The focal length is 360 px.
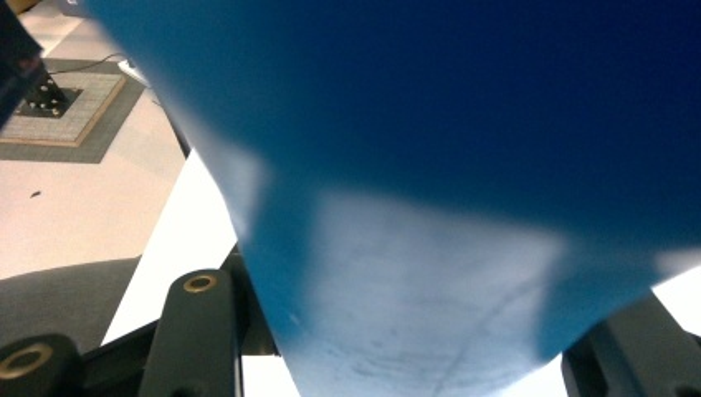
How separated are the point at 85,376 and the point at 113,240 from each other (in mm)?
1223

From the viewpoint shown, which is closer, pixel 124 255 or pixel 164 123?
pixel 124 255

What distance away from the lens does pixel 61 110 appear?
4.648 ft

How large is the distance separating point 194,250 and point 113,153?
125.9cm

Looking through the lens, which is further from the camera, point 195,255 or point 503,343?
point 195,255

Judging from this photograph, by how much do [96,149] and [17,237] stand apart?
388 millimetres

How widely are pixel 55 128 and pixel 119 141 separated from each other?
0.248 m

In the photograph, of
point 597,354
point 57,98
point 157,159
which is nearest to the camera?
point 597,354

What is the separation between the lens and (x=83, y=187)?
1203mm

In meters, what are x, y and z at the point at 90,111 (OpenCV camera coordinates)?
(-1.036, -0.344, 1.422)

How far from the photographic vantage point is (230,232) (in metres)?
0.324

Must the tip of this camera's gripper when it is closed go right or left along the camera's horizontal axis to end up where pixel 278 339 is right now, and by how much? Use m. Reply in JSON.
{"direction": "left", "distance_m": 0.025}

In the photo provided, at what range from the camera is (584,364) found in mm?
67

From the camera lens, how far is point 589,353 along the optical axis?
2.59 inches

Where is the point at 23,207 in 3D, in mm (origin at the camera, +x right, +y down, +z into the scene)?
(-1042, 31, 1141)

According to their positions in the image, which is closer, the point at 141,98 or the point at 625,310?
the point at 625,310

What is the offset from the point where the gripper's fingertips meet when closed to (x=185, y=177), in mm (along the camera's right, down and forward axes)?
(-175, -27, 250)

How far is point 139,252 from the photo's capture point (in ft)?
3.473

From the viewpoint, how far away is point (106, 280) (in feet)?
1.197

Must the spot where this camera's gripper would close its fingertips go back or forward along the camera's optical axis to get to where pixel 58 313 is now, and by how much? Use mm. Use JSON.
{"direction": "forward", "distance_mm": 224}

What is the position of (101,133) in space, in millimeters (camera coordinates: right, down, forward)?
(-954, -249, 1370)

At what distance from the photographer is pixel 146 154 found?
1.316m

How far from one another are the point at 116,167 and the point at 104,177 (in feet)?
0.173

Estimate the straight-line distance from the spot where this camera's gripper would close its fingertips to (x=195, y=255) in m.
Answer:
0.246

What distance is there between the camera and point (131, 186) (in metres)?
1.219

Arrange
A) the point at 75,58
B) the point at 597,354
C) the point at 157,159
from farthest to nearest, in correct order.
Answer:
the point at 75,58, the point at 157,159, the point at 597,354

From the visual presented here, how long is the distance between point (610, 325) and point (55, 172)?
159.1cm
